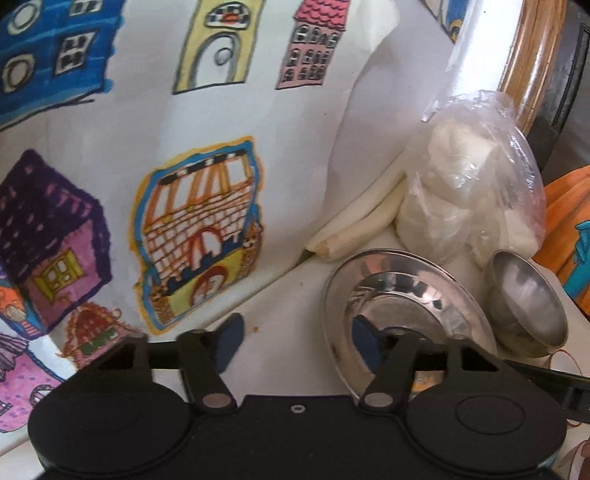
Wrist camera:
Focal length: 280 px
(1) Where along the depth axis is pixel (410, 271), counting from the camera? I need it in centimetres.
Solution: The camera sees pixel (410, 271) at a depth of 22 cm.
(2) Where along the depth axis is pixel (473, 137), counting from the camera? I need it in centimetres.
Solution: The camera sees pixel (473, 137) at a depth of 19 cm.
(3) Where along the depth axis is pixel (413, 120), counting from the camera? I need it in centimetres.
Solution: The camera sees pixel (413, 120) at a depth of 25 cm.
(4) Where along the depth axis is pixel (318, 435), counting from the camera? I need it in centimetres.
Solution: The camera sees pixel (318, 435) at a depth of 5 cm.
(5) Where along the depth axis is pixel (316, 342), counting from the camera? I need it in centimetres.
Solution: The camera sees pixel (316, 342) at a depth of 18 cm.
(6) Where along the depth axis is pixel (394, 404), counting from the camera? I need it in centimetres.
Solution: The camera sees pixel (394, 404) at a depth of 5 cm.
